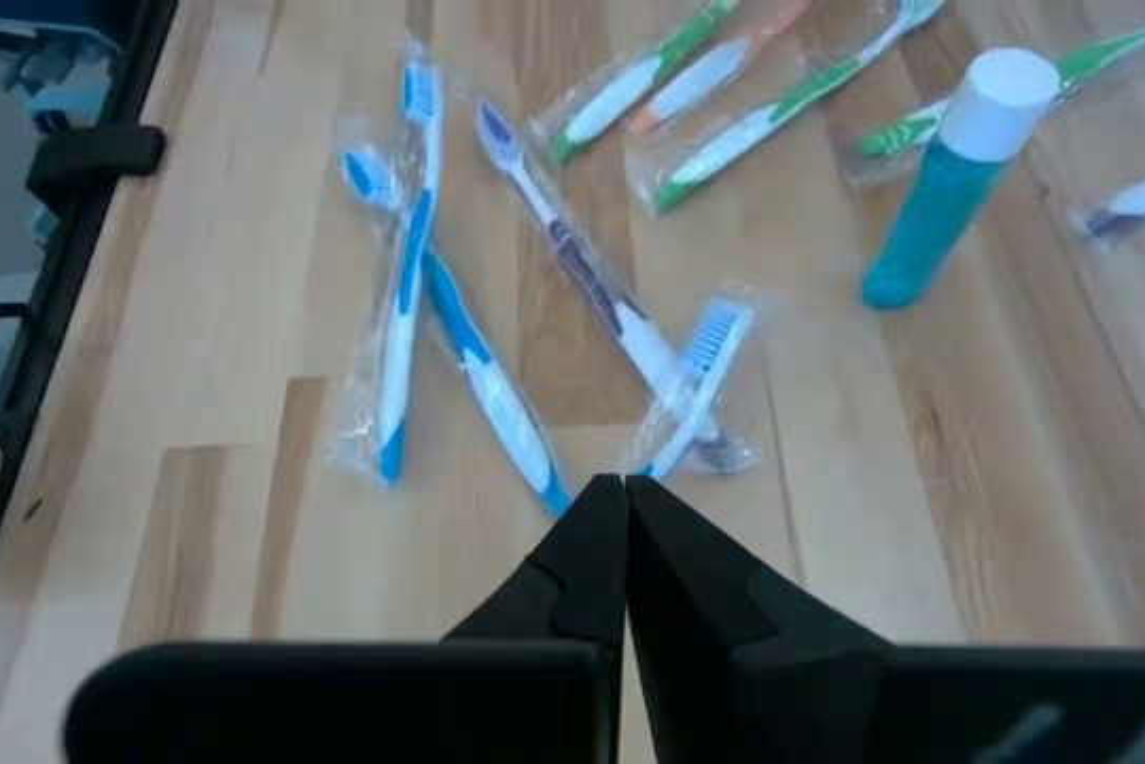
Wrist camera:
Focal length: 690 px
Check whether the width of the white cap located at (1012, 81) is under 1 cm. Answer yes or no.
No.
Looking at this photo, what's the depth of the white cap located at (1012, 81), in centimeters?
It's about 18.0 cm away.
